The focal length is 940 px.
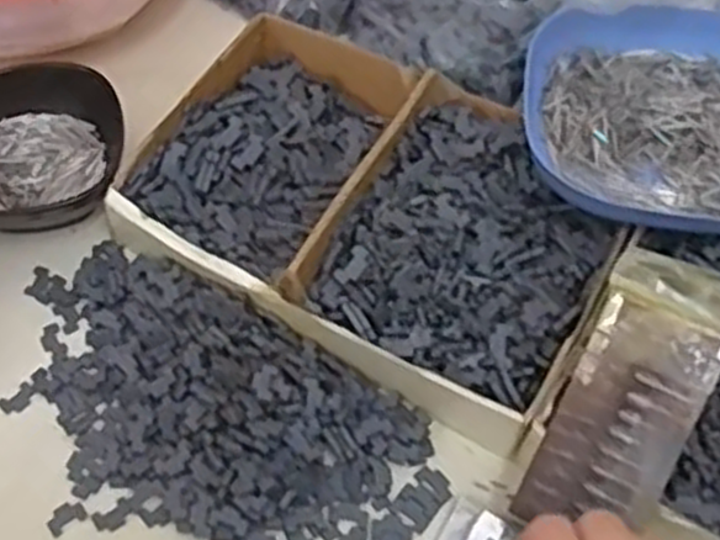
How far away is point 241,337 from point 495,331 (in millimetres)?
120

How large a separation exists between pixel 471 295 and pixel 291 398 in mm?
100

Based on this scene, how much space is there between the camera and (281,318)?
46.9 cm

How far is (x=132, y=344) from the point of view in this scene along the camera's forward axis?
46.6 centimetres

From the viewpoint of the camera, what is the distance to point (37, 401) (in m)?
0.458

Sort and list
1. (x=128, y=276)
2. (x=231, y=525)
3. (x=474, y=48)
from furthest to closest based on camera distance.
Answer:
(x=474, y=48), (x=128, y=276), (x=231, y=525)

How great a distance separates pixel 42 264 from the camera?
50.2cm

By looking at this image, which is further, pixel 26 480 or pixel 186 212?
pixel 186 212

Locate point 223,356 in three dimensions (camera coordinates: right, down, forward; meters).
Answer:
(-0.067, 0.042, 0.459)

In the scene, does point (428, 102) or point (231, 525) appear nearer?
point (231, 525)

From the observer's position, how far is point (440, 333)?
466 mm

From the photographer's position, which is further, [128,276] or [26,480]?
[128,276]

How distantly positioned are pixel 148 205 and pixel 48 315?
8.0cm

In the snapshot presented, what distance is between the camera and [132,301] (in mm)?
477

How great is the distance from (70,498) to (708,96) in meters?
0.378

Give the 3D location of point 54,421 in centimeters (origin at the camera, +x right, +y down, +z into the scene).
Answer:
(-15.1, 7.5, 45.5)

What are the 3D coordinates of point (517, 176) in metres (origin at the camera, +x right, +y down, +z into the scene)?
(0.081, -0.050, 0.514)

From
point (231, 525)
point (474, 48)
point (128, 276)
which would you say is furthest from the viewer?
point (474, 48)

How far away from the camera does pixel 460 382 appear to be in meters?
0.445

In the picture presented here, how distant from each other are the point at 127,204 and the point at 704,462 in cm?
29.6

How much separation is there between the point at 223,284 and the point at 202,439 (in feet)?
0.259

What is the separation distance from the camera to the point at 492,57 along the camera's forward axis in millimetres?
539

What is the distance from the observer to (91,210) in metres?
0.516
